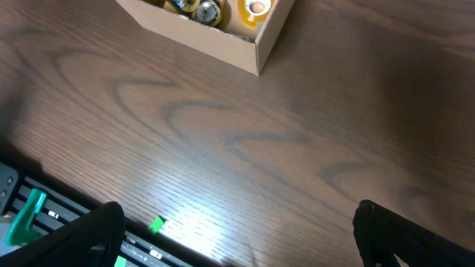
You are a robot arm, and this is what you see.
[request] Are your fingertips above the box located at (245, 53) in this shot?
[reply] No.
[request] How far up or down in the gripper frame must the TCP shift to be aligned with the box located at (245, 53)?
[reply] You need 40 mm up.
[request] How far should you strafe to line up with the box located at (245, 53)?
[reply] Probably 10 mm to the right.
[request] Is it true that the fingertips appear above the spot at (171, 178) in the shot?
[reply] No.
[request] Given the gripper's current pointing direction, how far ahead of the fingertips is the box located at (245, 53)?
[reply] Approx. 210 mm.
